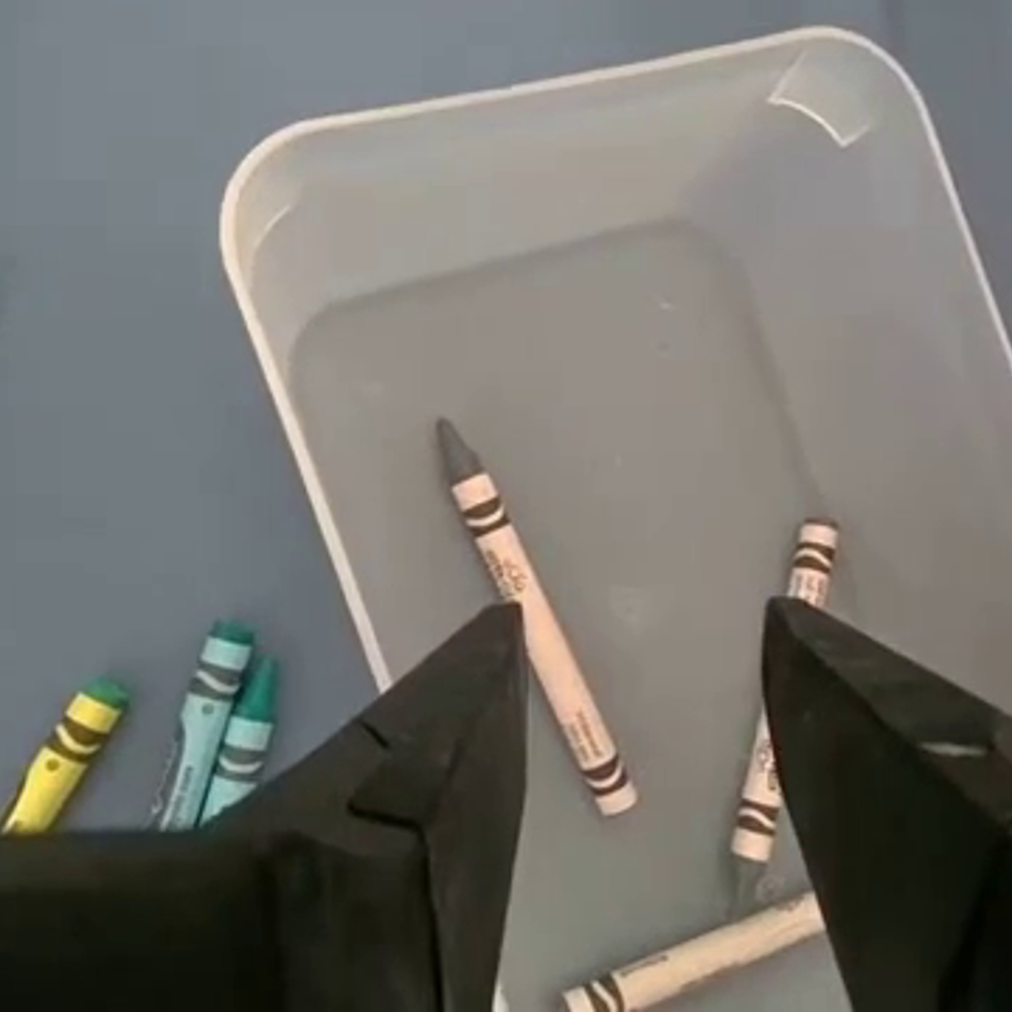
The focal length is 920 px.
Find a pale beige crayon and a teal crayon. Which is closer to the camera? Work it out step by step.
Pale beige crayon: pixel (473, 487), depth ≈ 19.8 cm
Teal crayon: pixel (215, 684), depth ≈ 17.7 cm
Comparison: 17.7 < 19.8
Answer: teal crayon
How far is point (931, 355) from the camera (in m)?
0.178
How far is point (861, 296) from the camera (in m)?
0.190
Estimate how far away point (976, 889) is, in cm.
6.3
